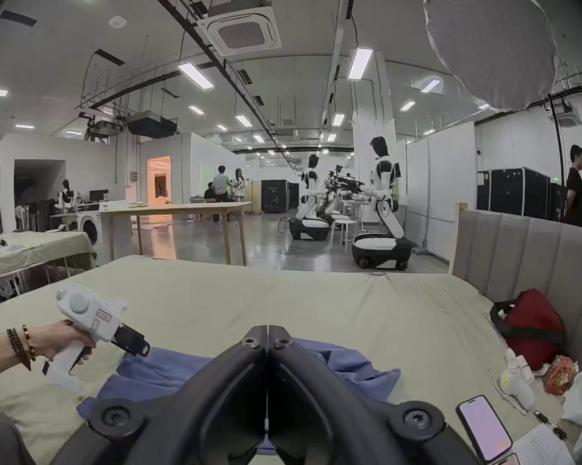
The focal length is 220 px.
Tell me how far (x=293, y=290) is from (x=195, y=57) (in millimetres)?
6365

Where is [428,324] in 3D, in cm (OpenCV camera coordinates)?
(43.7, 28.2, 56.5)

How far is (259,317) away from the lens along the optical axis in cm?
64.2

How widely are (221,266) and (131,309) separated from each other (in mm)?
567

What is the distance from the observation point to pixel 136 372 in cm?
32.1

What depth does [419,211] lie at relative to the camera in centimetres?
320.1

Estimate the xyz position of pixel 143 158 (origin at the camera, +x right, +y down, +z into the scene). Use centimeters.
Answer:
(-534.3, -276.9, 654.6)

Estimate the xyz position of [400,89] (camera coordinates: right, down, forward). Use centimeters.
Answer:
(400.7, -504.4, 616.9)

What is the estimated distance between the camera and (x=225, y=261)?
276.7 cm

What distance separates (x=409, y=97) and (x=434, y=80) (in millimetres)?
1311

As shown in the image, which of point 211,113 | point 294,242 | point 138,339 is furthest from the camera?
point 211,113

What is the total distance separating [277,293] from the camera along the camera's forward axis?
32.62 inches

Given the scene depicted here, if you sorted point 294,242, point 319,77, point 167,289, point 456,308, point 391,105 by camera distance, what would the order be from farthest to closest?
1. point 319,77
2. point 391,105
3. point 294,242
4. point 167,289
5. point 456,308

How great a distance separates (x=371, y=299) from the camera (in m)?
0.773

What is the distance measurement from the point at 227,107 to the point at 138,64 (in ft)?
12.908

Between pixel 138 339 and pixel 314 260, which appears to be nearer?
pixel 138 339

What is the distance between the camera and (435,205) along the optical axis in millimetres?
2731

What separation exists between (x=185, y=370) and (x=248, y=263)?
2.346 m

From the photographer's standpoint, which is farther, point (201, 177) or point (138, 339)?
point (201, 177)

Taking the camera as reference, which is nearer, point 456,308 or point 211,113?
point 456,308

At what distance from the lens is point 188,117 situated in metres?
7.649

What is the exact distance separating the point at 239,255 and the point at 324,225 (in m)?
1.583

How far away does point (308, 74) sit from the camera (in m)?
6.166
